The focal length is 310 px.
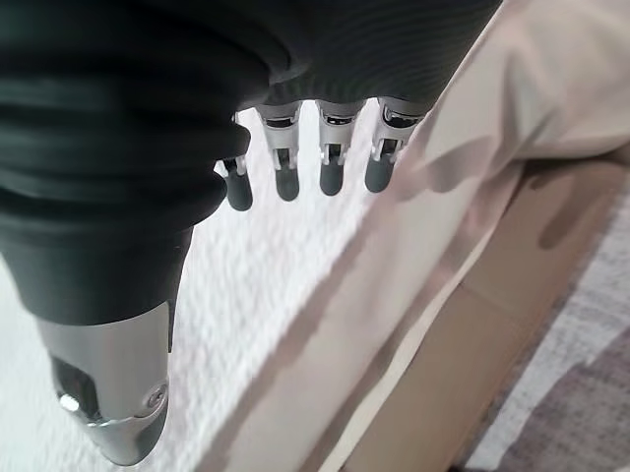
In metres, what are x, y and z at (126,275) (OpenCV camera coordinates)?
(-0.032, 0.004, 0.057)

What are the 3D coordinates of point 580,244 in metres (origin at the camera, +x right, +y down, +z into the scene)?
(0.299, -0.007, 0.335)

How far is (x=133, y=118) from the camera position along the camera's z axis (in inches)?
1.78

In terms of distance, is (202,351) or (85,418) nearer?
(85,418)

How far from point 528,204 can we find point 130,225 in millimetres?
411

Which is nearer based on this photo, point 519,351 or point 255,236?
point 255,236

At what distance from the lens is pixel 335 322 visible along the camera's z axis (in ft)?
0.804

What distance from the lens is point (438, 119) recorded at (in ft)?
0.771

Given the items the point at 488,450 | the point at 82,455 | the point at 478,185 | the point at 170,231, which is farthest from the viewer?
the point at 488,450

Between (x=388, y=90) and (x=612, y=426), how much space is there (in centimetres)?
59.6

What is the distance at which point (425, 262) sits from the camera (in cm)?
28.0

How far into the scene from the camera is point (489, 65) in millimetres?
243

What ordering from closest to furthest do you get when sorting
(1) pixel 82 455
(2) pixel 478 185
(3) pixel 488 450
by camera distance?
(1) pixel 82 455, (2) pixel 478 185, (3) pixel 488 450

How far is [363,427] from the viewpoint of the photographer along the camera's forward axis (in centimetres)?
31.8

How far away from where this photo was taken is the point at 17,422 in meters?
0.217

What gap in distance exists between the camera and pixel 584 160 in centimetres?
35.6

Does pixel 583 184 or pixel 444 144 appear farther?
pixel 583 184

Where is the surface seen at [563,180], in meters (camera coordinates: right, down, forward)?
(0.294, -0.079, 0.351)

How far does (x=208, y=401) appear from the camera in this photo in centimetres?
20.7

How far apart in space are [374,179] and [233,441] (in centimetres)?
20.6

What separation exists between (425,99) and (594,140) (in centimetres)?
36.3

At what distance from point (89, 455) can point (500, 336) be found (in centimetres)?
36.7

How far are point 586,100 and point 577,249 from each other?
0.498 ft
